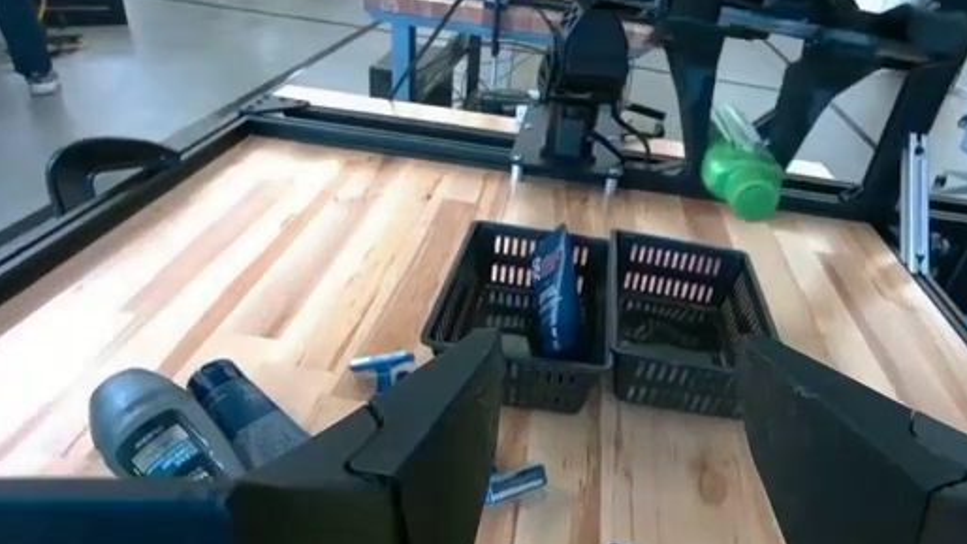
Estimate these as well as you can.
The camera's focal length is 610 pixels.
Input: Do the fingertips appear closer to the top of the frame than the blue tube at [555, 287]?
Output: No.
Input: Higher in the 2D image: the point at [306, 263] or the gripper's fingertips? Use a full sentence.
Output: The point at [306, 263] is higher in the 2D image.
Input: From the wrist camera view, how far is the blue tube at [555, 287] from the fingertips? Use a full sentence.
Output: Right now, the blue tube at [555, 287] is 321 mm from the gripper tips.
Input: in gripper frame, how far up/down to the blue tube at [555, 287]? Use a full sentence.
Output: The TCP, moving up or down in the tool frame to center on the blue tube at [555, 287], needs to go 108 mm down.
